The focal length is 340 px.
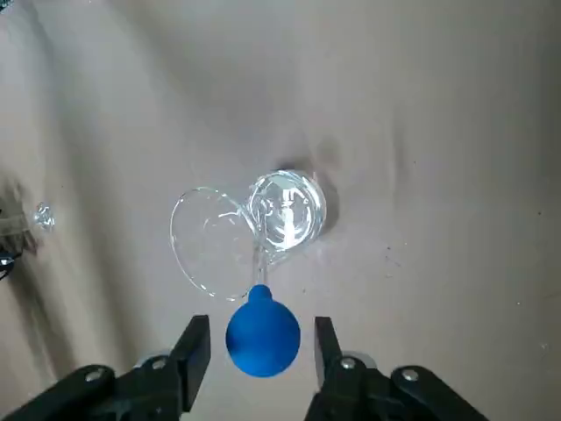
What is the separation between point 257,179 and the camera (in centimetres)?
36.9

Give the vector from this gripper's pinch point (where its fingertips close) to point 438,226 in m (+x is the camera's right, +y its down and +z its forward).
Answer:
(0.141, -0.042, 0.129)

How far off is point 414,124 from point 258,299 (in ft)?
0.657

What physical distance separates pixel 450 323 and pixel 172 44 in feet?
1.341

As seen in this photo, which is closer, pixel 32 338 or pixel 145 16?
pixel 145 16

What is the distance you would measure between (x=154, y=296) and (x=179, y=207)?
0.172 metres

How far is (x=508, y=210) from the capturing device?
25.6 cm

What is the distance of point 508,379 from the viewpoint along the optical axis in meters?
0.286

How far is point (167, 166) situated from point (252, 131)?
0.470 feet

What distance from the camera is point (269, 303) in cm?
15.5

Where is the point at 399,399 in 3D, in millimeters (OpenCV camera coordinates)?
(33, 53, 95)

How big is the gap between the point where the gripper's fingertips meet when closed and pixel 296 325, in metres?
0.016

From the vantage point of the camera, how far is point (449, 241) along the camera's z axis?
284 mm

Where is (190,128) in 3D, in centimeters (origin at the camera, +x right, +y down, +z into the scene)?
(-10.8, -9.9, 40.2)

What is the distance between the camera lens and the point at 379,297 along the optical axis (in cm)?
33.0

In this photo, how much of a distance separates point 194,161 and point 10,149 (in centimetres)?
49.4

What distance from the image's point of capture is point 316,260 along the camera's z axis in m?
0.356

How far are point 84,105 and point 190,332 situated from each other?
0.496m

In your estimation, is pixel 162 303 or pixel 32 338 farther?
pixel 32 338

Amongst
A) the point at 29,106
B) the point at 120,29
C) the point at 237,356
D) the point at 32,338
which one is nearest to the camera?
the point at 237,356

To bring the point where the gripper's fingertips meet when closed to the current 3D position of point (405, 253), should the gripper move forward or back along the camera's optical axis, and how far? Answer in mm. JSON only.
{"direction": "forward", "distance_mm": 150}

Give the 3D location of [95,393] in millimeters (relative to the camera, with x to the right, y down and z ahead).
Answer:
(-53, 52, 96)

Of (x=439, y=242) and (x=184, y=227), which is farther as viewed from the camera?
(x=184, y=227)

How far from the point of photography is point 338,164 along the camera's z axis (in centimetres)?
31.7

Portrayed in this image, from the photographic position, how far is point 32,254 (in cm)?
72.7

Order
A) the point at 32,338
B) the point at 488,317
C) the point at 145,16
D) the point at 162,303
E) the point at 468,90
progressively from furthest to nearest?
the point at 32,338
the point at 162,303
the point at 145,16
the point at 488,317
the point at 468,90

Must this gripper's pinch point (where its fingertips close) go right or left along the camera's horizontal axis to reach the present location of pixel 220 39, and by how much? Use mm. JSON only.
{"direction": "left", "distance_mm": 55}
